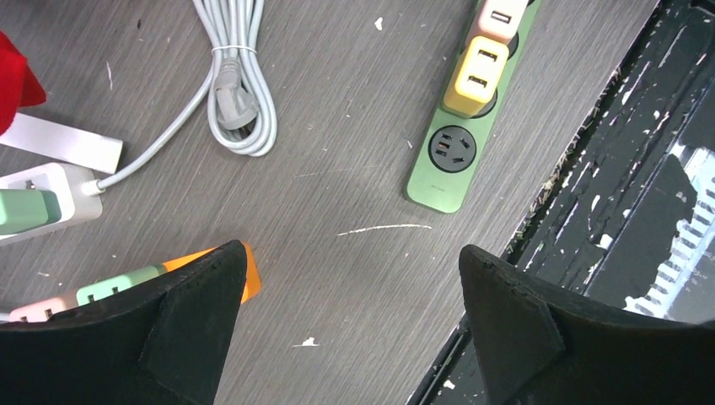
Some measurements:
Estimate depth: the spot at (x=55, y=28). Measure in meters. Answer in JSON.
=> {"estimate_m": 0.319}
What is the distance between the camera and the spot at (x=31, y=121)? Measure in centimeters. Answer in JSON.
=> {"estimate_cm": 29.8}
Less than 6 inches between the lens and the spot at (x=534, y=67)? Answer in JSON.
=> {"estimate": false}
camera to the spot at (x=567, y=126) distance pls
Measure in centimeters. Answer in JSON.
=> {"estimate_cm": 30.3}
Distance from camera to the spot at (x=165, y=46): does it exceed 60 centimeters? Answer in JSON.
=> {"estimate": false}
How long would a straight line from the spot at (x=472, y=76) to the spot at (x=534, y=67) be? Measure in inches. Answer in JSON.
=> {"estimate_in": 4.3}
